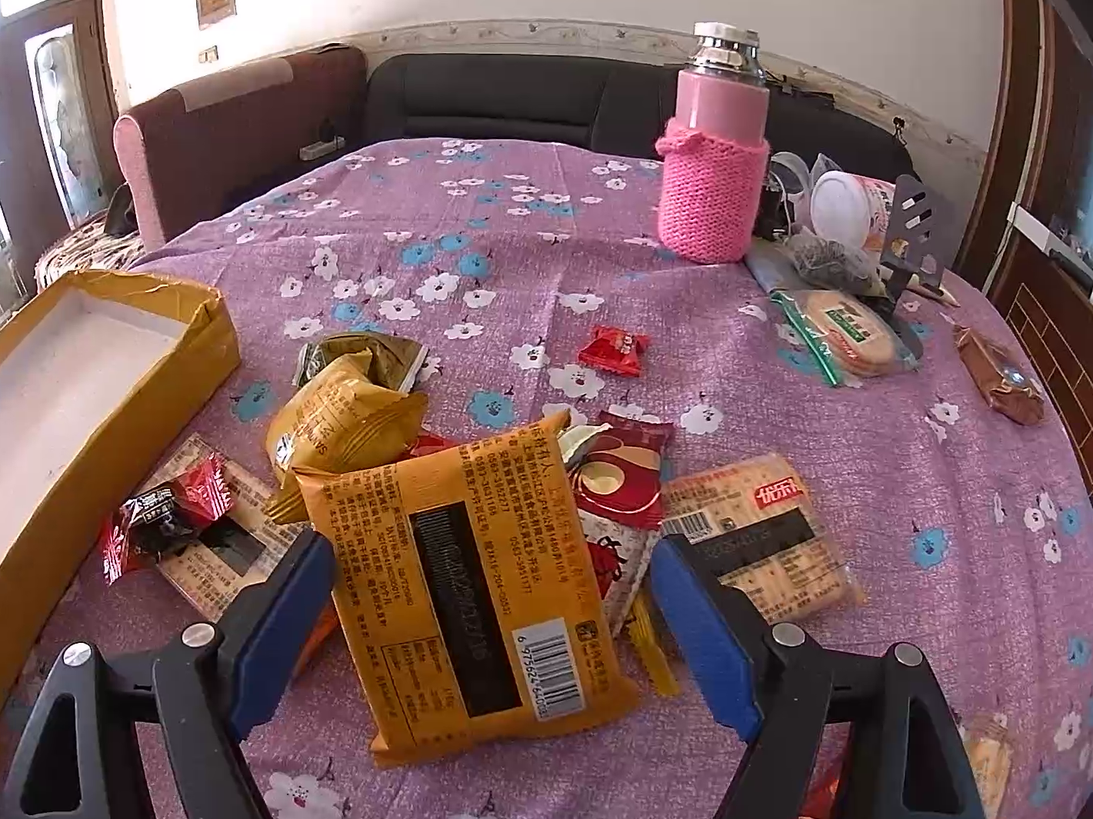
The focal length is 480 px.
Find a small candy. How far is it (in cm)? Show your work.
Pixel: (614, 347)
Opposite edges: (586, 343), (641, 357)
Span in the image = √((641 - 586)² + (357 - 343)²) = 57 px
Real span ≈ 2.9 cm
Depth = focal length · real span / span in the image = 480 · 2.9 / 57 = 24.4 cm
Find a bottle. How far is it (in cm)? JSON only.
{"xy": [714, 148], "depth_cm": 26.1}
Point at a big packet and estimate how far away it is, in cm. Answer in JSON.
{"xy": [471, 590], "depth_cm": 11.5}
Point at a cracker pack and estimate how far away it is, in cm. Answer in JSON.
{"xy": [759, 544], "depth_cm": 14.7}
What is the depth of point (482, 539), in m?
0.118
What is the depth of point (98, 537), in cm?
16.2
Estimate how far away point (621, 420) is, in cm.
20.7
